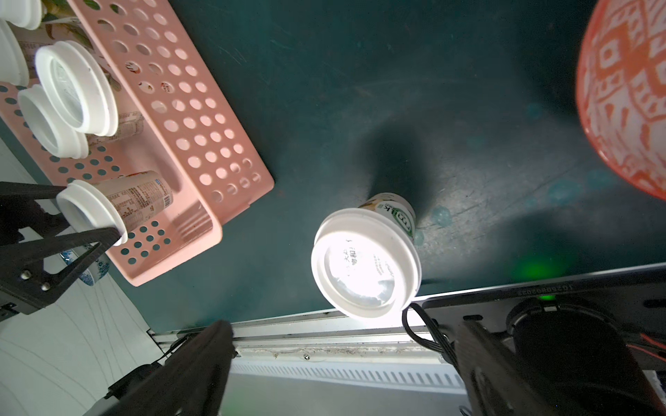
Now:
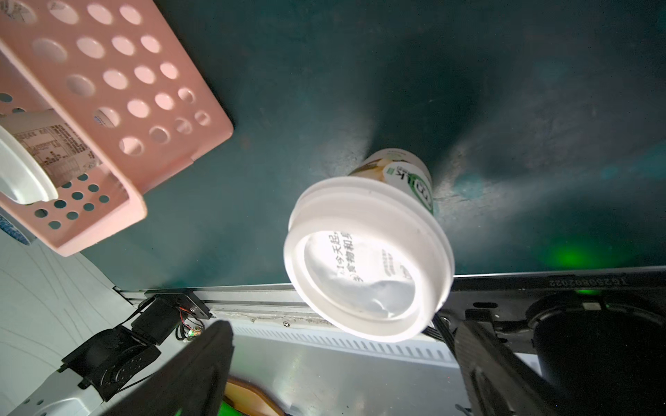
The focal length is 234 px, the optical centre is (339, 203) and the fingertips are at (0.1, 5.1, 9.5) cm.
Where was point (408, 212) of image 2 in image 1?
[384, 227]
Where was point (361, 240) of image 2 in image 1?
[359, 248]
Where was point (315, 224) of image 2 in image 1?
[331, 236]
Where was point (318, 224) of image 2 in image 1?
[332, 236]
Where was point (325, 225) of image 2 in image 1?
[336, 236]
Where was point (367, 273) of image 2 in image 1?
[365, 272]
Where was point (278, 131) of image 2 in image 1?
[305, 184]
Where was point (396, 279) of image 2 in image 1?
[386, 278]
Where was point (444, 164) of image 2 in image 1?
[422, 202]
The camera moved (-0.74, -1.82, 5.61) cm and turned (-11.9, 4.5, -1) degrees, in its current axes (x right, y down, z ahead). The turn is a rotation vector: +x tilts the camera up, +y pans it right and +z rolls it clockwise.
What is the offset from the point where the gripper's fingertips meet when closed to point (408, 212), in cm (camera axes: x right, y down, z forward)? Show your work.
Match in image 1: (384, 227)
Lens distortion: small
Without the rotation = (384, 227) rotated by (11.9, -4.5, 1) degrees = (365, 179)
Parallax in x = 365 - 408 = -43 px
Pixels from centre = 365 - 339 = 26 px
Depth = (focal length * move right - pixels from centre * move ahead) / parallax = (234 * (-0.74) - 26 * 5.61) / (-43) = (-173.16 - 145.86) / (-43) = -319.02 / (-43) = 7.4 cm
Right of the camera = (x - centre x) * depth / focal length = (408 - 339) * 7.4 / 234 = 2.2 cm
Down from the camera = (y - centre y) * depth / focal length = (212 - 203) * 7.4 / 234 = 0.3 cm
From the fingertips = (right, down, depth) - fingertips = (2.2, 0.3, 7.4) - (0.1, 5.1, 9.5) = (2.1, -4.8, -2.1) cm
Between the fingers? no
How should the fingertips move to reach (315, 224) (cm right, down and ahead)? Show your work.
Match in image 1: (331, 236)
Lens distortion: small
Without the rotation = (331, 236) rotated by (11.9, -4.5, 1) degrees = (312, 187)
Parallax in y = 187 - 224 = -37 px
Pixels from centre = 187 - 203 = -16 px
Depth = (focal length * move down - pixels from centre * move ahead) / parallax = (234 * (-1.82) - (-16) * 5.61) / (-37) = (-425.88 - (-89.76)) / (-37) = -336.12 / (-37) = 9.1 cm
Right of the camera = (x - centre x) * depth / focal length = (315 - 339) * 9.1 / 234 = -0.9 cm
Down from the camera = (y - centre y) * depth / focal length = (224 - 203) * 9.1 / 234 = 0.8 cm
From the fingertips = (right, down, depth) - fingertips = (-0.9, 0.8, 9.1) - (0.1, 5.1, 9.5) = (-1.0, -4.3, -0.4) cm
Between the fingers? no
